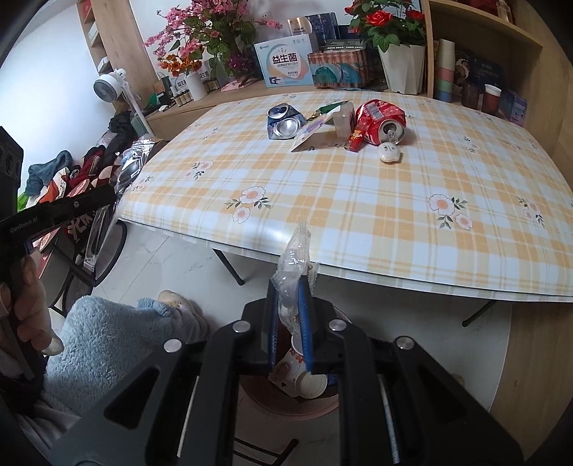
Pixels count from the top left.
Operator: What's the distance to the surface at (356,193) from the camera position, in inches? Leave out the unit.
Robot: 11.0
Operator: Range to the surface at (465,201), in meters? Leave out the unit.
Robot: 0.229
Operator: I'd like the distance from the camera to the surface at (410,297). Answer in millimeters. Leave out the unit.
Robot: 619
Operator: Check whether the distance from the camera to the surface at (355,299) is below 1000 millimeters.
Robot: yes
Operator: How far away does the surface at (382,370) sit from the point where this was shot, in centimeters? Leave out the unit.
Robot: 6.1
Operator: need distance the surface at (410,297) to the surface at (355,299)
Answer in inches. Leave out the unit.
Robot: 7.6
